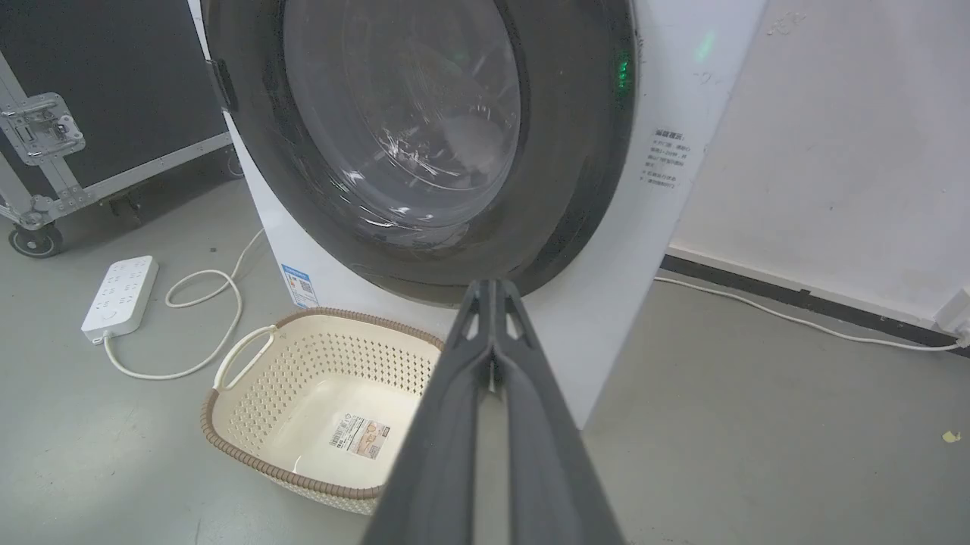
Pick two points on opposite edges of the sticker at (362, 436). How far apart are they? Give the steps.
Actual size ≈ 7.9 cm
Edge pixels: (337, 428), (382, 443)
Size in the image = √((382 - 337)² + (443 - 428)²) = 47 px
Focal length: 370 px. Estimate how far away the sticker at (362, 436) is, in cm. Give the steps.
Depth = focal length × actual size / size in the image = 370 × 7.9 / 47 = 62.2 cm
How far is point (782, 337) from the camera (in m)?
0.778
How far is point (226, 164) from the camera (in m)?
1.216
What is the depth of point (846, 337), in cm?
77.2
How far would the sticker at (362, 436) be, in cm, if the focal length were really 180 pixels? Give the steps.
Depth = focal length × actual size / size in the image = 180 × 7.9 / 47 = 30.3 cm
